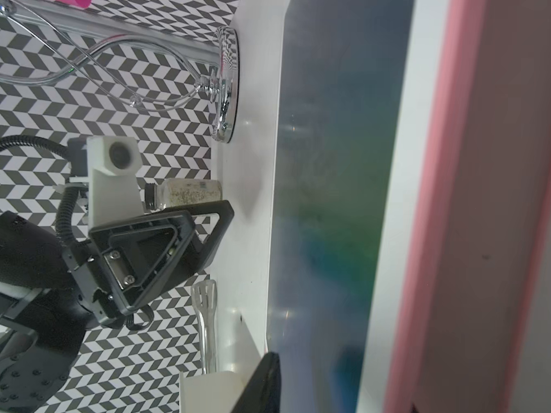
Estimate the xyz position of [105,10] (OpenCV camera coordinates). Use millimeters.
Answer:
(-344, -371, 588)

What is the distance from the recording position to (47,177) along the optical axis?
0.622 m

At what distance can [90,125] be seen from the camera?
63.3 centimetres

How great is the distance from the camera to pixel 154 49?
640 millimetres

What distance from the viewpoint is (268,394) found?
0.071 meters

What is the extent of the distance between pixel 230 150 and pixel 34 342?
1.126ft

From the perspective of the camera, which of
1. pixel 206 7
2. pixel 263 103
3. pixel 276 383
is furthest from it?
pixel 206 7

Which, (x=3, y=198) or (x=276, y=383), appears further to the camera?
(x=3, y=198)

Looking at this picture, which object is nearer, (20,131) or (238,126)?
(238,126)

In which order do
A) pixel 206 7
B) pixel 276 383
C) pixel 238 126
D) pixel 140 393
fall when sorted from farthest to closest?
1. pixel 140 393
2. pixel 206 7
3. pixel 238 126
4. pixel 276 383

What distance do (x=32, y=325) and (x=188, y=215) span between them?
16.7 cm

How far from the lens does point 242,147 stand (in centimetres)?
41.6

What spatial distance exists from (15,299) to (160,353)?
24.17 inches

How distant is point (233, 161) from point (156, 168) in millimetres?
316

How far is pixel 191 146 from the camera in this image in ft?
2.341

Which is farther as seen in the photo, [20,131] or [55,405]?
[55,405]

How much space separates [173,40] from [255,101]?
1.351ft

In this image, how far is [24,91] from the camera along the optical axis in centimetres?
58.3

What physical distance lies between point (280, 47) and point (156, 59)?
48.7 cm

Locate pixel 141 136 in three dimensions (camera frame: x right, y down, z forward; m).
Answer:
(-0.311, -0.152, 0.673)

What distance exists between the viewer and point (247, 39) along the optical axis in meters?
0.425

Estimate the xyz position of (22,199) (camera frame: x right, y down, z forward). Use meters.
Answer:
(-0.522, -0.013, 0.615)

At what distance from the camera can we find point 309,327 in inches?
5.24
